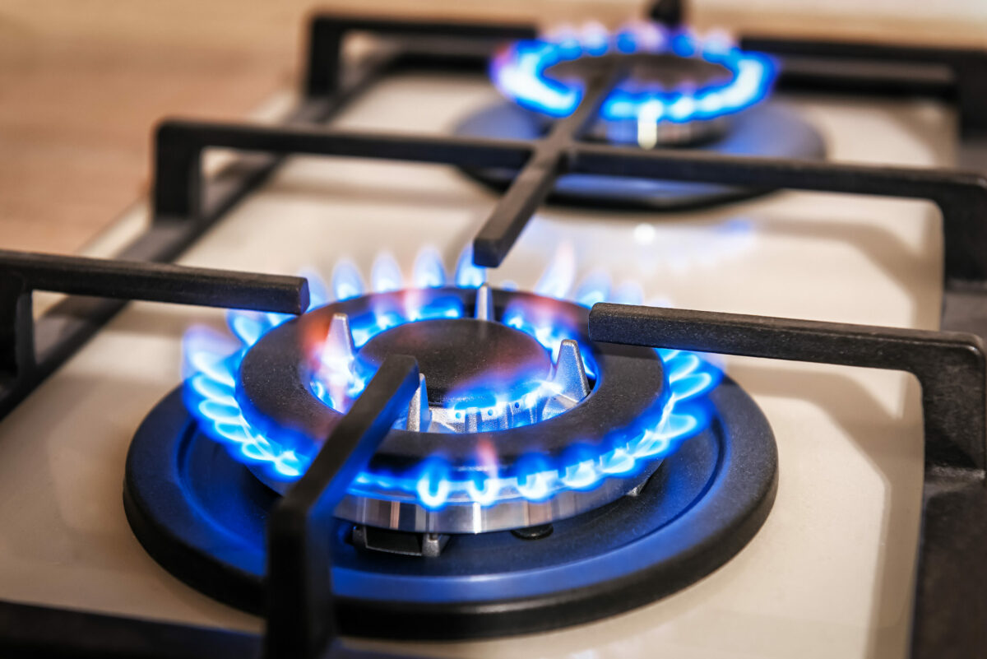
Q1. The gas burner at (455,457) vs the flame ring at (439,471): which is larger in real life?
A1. The gas burner.

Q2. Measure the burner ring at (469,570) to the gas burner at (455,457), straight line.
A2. 3.2 cm.

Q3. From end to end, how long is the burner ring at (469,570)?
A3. 17.2 cm.

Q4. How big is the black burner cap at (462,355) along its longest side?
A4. 5.7 cm.

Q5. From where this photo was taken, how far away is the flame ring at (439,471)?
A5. 48.0 cm.

